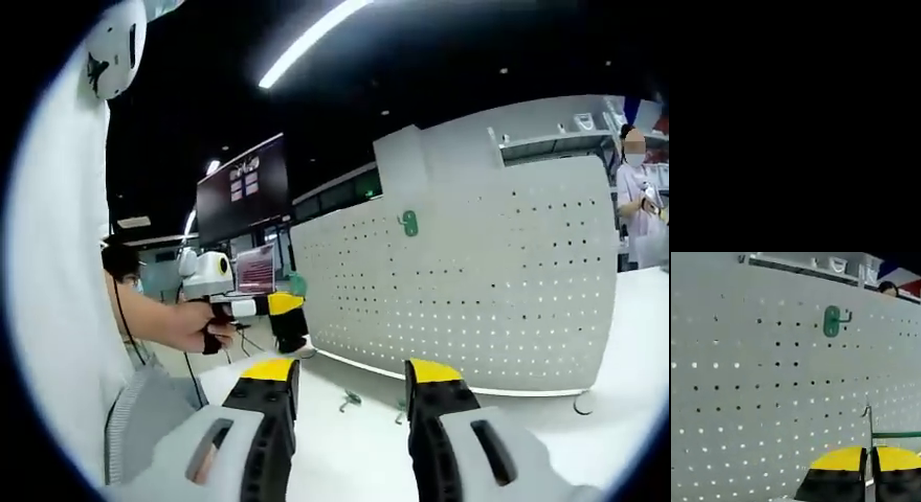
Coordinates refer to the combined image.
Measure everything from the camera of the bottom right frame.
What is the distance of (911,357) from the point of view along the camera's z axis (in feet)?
1.267

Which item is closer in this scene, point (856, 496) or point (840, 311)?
point (856, 496)

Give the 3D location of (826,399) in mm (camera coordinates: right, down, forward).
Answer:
(44, 32, 318)

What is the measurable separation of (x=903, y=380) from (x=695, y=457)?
1.249ft

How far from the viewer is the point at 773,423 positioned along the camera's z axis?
28.7 cm

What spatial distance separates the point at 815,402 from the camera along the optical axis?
1.011 feet

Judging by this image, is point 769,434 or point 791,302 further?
point 769,434

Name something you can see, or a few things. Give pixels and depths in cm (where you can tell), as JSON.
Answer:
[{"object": "green hook", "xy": [908, 434]}, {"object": "white pegboard", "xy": [717, 401], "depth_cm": 25.1}]

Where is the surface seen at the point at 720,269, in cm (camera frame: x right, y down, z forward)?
(-9.5, -11.5, 22.0)

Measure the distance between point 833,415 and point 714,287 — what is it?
239mm

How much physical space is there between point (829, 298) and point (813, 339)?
62 mm

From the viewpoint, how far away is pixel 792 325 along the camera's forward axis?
271 mm

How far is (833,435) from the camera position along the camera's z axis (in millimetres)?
333

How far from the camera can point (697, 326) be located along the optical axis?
0.225 meters

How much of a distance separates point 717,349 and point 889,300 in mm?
286

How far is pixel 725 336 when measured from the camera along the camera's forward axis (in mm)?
241

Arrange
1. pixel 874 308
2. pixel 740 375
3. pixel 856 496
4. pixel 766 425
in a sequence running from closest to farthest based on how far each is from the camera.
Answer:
pixel 856 496 → pixel 740 375 → pixel 766 425 → pixel 874 308

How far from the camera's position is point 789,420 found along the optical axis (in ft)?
0.971
